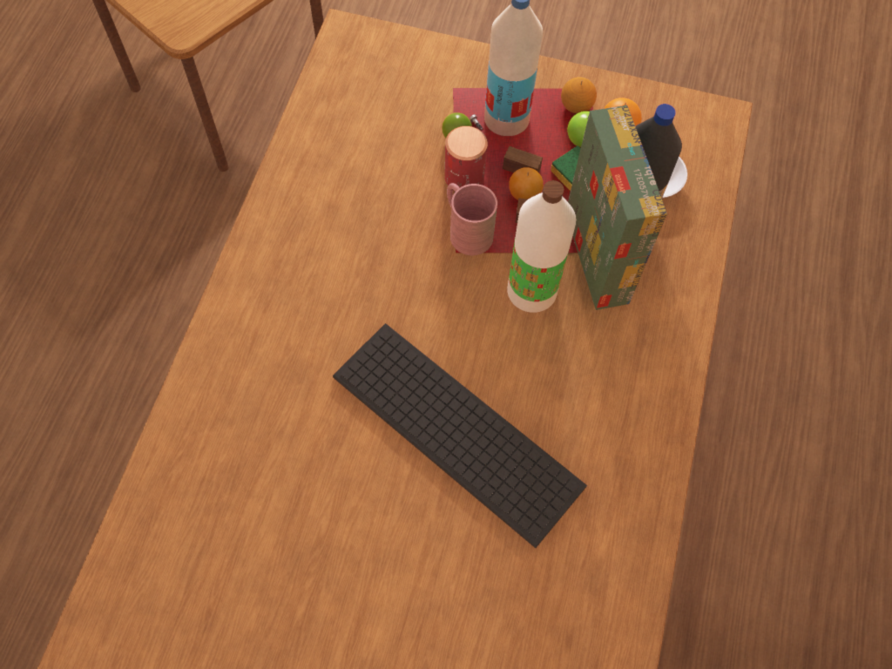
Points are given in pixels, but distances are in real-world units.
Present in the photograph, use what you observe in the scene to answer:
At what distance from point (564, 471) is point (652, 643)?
0.937ft

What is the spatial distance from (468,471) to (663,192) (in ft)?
1.870

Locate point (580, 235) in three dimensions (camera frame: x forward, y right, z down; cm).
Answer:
(163.3, 23.6, -17.3)

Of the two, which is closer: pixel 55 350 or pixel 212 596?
pixel 212 596

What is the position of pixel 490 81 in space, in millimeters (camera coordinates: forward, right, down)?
(1677, 81, -455)

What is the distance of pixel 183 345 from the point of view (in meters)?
1.583

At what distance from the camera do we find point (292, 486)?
1.480m

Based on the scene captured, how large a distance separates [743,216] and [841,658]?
1.112m

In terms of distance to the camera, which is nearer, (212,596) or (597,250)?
(212,596)

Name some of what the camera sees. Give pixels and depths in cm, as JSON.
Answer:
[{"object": "bottle", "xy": [541, 249], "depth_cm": 143.2}]

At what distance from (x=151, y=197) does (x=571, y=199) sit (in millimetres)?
1288

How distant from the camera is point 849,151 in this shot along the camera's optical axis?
8.398 ft

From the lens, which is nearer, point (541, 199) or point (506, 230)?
point (541, 199)

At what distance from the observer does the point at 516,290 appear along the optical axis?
158.2cm

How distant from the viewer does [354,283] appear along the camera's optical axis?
164.0 centimetres

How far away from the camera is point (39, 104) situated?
258.3cm

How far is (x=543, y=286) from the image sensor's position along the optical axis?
1536 mm

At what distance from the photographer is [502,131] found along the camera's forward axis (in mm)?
1772
